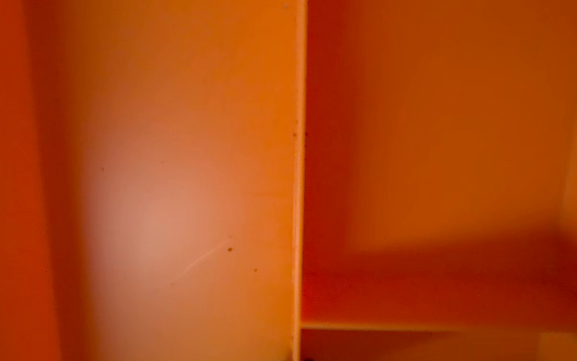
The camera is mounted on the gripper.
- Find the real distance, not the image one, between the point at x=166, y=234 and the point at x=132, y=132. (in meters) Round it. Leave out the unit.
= 0.03
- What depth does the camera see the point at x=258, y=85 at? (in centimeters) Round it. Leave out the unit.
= 9
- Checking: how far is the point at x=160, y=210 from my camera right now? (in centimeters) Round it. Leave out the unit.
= 9
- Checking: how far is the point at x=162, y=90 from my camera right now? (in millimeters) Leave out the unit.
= 87
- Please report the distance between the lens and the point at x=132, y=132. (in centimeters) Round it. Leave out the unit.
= 9
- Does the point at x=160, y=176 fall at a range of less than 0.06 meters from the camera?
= no
